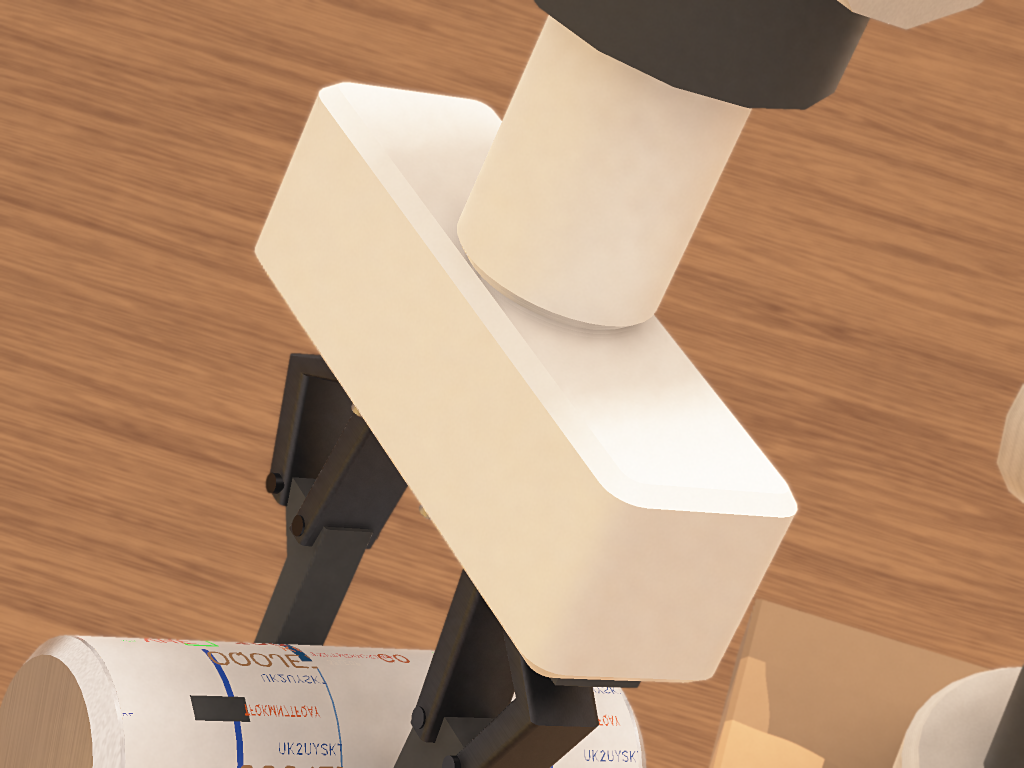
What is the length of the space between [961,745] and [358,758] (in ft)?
1.270

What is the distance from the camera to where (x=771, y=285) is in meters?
2.395

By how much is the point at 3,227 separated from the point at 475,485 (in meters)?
1.591

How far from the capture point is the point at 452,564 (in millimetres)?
2119

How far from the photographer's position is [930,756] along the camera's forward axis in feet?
3.642

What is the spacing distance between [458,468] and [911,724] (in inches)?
17.09

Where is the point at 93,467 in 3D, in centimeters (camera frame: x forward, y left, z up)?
(211.9, 23.5, -4.7)

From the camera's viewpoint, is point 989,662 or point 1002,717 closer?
point 1002,717

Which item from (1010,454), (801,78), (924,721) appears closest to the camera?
(801,78)

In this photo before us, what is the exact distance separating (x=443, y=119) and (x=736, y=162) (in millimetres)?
1726

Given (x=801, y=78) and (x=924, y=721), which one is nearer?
(x=801, y=78)

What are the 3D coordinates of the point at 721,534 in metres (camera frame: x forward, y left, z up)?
(0.692, -0.038, -0.028)

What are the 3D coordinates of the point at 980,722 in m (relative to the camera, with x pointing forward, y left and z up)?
(1.127, -0.140, -0.101)

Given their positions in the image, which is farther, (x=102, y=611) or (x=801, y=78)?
(x=102, y=611)

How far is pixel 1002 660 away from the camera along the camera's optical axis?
2.156 metres

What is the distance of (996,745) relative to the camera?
1103 mm

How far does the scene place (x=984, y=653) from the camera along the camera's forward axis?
2.158 meters

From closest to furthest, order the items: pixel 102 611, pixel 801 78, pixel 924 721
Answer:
1. pixel 801 78
2. pixel 924 721
3. pixel 102 611

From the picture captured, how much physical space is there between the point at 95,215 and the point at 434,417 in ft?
5.235

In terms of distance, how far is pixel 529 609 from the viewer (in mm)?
696

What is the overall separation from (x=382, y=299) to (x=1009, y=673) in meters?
0.450

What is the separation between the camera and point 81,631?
2.013m

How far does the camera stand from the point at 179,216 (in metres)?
2.319
